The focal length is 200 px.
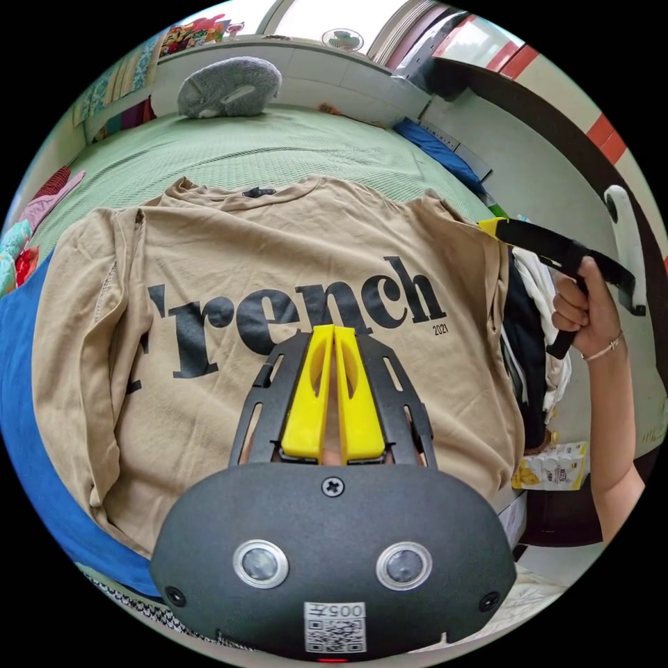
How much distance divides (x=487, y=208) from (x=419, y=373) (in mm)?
1203

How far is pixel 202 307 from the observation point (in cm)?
15.5

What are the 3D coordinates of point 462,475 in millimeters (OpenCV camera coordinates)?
(155, 172, 177)

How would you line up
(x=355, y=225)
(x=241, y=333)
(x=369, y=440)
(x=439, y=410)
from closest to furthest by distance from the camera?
(x=369, y=440)
(x=241, y=333)
(x=439, y=410)
(x=355, y=225)

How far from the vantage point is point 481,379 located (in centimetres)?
24.1

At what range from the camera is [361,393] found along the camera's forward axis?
83 millimetres

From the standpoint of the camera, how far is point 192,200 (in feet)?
0.580

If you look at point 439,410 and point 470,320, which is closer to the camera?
point 439,410

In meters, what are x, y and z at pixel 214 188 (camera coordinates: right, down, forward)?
(-0.177, -0.212, 0.195)

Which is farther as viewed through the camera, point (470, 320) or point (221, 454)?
point (470, 320)

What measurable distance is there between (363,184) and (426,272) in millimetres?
216

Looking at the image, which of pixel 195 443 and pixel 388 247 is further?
pixel 388 247

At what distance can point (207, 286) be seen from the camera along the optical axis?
0.161 meters

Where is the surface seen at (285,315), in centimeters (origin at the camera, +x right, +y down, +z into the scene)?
(-5.1, -2.1, 18.2)

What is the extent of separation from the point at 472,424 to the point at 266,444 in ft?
0.869

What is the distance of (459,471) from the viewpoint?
0.584 feet

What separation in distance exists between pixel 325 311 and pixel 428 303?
14.8 cm

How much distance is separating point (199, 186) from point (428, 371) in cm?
41.8

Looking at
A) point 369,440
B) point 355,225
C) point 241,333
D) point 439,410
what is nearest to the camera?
point 369,440

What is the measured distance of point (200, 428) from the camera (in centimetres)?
12.1

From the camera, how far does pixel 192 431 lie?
11.8 cm

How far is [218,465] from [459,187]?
1.193 meters

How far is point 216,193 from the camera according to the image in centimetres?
19.2
